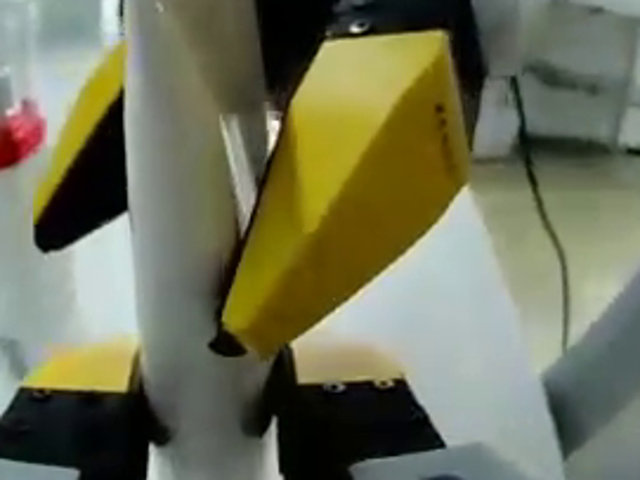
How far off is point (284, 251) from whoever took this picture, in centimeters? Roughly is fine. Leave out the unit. 7
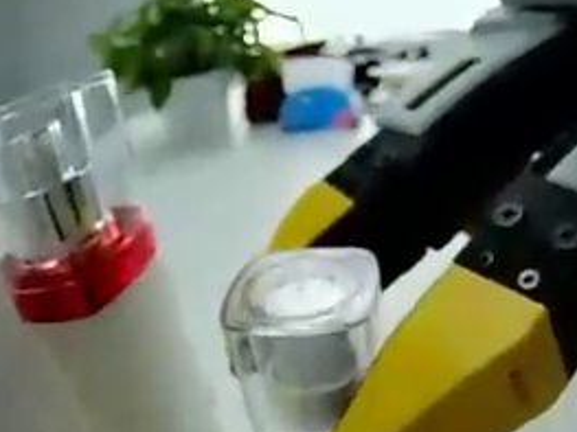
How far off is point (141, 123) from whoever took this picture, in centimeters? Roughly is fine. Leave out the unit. 132
